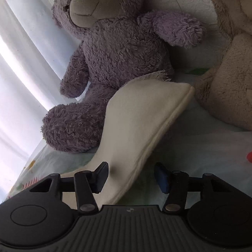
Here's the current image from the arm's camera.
- What's the as-the-crow-flies distance from the purple teddy bear seen at (120, 58) to the cream sleeve seen at (140, 124)?
A. 0.14 m
B. 0.21 m
- A
- What's the as-the-crow-flies distance from the point at (231, 27) to the beige plush toy seen at (244, 77)?
A. 0.94 m
B. 0.11 m
C. 0.46 m
D. 0.22 m
- B
- What's the as-the-crow-flies distance from the point at (26, 91) to the point at (207, 159)?
A. 0.09 m
B. 0.47 m
C. 0.27 m
D. 0.16 m
- B
- What's the as-the-crow-flies distance from the point at (101, 63) to the point at (50, 49)?
A. 0.08 m
B. 0.15 m
C. 0.49 m
D. 0.27 m
- D
- What's the as-the-crow-flies distance from the point at (58, 52) to the point at (121, 59)?
A. 0.13 m
B. 0.30 m
C. 0.20 m
D. 0.45 m
- B
- Between the cream sleeve seen at (140, 124) and the purple teddy bear seen at (120, 58), what's closest to the camera?
A. the purple teddy bear
B. the cream sleeve
- B
